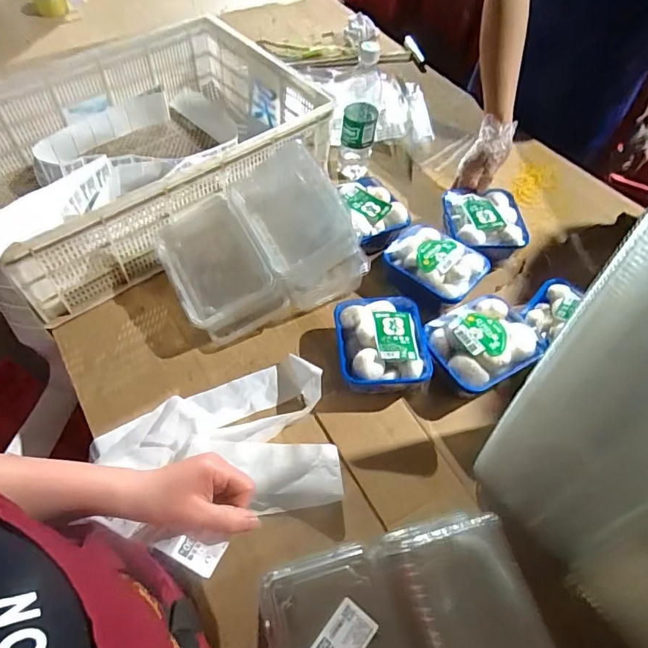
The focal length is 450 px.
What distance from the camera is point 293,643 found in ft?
1.399

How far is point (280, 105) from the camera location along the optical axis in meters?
0.933

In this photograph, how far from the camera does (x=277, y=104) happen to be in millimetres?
937

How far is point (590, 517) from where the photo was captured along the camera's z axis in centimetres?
44.5

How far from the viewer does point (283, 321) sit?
715mm

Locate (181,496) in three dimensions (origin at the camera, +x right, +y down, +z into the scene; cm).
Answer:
(-11.8, 14.2, 35.3)

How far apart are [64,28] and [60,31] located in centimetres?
1.4

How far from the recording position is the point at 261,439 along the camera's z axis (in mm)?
562

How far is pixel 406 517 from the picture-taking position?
54.7 cm

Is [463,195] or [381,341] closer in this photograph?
[381,341]

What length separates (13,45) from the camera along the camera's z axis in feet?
4.018

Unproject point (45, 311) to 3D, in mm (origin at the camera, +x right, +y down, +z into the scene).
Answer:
(-421, -18, 651)

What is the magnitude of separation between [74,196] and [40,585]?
0.729 meters

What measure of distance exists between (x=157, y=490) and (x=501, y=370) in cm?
45.8

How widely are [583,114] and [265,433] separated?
3.509 feet

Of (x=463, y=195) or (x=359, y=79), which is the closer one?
(x=463, y=195)

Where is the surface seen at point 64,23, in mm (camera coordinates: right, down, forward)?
(-684, -783, 1190)

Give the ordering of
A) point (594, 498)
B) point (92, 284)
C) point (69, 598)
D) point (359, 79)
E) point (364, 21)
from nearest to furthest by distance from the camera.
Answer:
1. point (69, 598)
2. point (594, 498)
3. point (92, 284)
4. point (359, 79)
5. point (364, 21)

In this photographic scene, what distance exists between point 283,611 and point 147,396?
331mm

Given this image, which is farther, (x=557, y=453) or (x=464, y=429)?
(x=464, y=429)

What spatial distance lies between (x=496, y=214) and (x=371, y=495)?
51.2 cm

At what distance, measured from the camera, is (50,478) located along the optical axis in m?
0.352

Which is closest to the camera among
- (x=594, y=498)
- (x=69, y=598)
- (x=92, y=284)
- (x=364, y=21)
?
(x=69, y=598)
